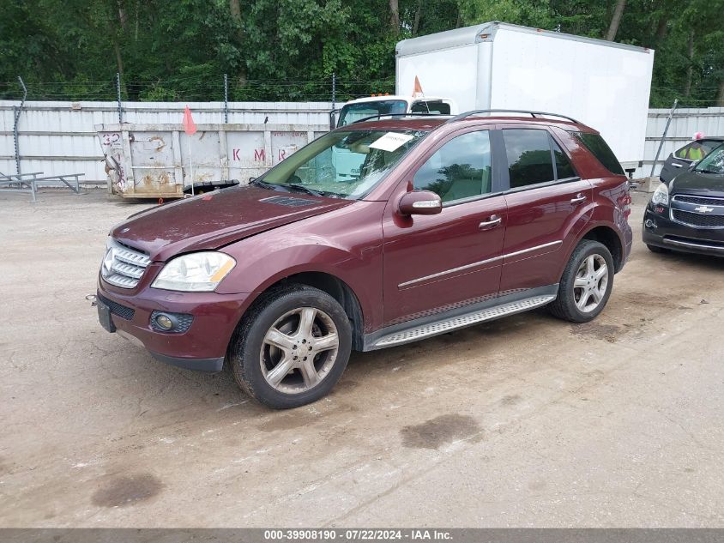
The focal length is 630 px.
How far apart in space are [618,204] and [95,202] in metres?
12.3

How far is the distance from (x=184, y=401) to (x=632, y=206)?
11768 millimetres

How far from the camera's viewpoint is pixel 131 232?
4075mm

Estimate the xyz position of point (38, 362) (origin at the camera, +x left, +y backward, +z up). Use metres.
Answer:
(2.41, -4.72, -0.68)

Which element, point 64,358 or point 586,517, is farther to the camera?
point 64,358

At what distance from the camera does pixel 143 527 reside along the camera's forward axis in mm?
2860

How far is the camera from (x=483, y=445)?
11.7ft

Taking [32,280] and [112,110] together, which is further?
[112,110]

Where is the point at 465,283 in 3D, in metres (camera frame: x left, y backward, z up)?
(-0.76, -4.67, -0.09)

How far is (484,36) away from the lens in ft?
34.8

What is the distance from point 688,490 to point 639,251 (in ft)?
21.1

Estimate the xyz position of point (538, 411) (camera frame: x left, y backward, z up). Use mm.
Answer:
(-1110, -3991, -880)

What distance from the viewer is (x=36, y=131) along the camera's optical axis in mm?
17866

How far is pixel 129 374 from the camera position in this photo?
4532 millimetres

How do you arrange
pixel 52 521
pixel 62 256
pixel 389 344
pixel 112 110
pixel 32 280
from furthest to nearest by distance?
pixel 112 110
pixel 62 256
pixel 32 280
pixel 389 344
pixel 52 521

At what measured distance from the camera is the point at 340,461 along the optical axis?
3408mm

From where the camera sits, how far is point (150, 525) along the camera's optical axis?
2.87 m

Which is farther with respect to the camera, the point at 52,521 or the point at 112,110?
the point at 112,110

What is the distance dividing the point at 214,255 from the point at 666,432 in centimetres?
285

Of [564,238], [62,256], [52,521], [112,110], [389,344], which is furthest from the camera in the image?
[112,110]

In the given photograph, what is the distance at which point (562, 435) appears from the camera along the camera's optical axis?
369 cm

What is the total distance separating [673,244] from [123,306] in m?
6.86

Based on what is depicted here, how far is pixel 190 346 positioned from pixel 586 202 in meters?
3.58
